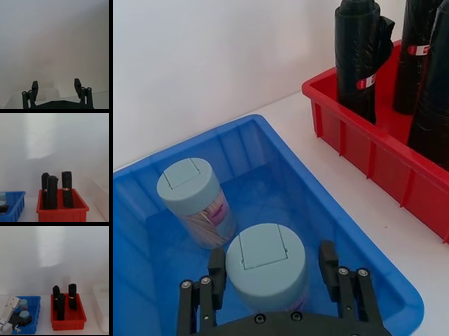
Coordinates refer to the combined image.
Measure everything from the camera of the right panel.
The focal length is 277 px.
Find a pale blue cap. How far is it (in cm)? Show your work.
Pixel: (265, 270)
Edges: (226, 271), (306, 262)
Apparent size = √((306 - 226)² + (271 - 262)²) = 81 px
Physical size ≈ 4.7 cm
Depth = focal length × physical size / apparent size = 277 × 4.7 / 81 = 16.1 cm
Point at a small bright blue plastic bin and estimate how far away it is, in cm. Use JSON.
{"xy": [246, 150], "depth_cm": 31.6}
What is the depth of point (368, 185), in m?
0.294
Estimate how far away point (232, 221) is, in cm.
26.4
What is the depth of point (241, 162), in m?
0.322
